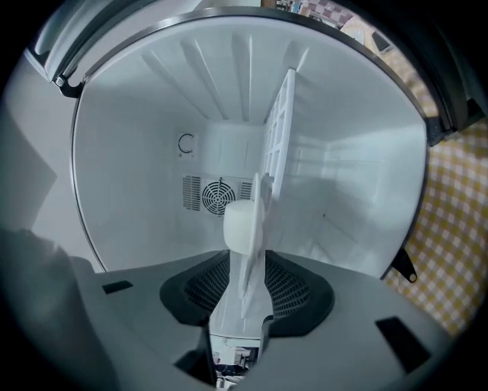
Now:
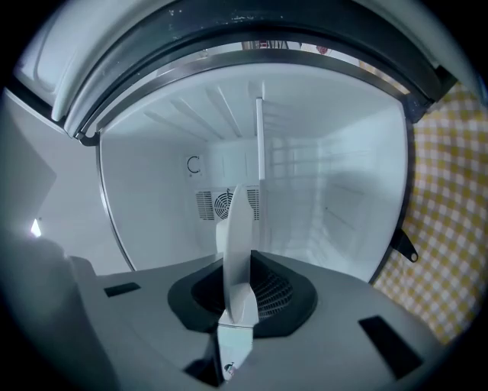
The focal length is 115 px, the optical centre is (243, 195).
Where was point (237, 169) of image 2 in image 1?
[236, 157]
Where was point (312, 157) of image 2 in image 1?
[318, 159]
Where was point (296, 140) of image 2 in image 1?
[306, 138]
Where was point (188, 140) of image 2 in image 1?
[186, 113]
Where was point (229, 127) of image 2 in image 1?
[240, 104]
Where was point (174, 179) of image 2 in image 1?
[160, 156]
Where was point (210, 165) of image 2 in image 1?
[205, 147]
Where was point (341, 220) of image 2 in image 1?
[340, 230]
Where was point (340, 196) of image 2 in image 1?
[343, 205]
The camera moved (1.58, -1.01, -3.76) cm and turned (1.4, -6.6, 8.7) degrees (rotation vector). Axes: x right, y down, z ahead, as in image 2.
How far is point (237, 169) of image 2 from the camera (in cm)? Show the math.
Same point in image 1: (236, 157)
Lens distortion: small
Without the rotation = (236, 157) rotated by (-1.4, 6.6, -8.7) degrees = (244, 161)
Parallax in y = 161 − 169 = -8 px, too small to triangulate
Estimated depth ≈ 28.6 cm
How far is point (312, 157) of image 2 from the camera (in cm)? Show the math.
Same point in image 1: (318, 159)
Lens distortion: too large to triangulate
Estimated depth ≈ 25.6 cm
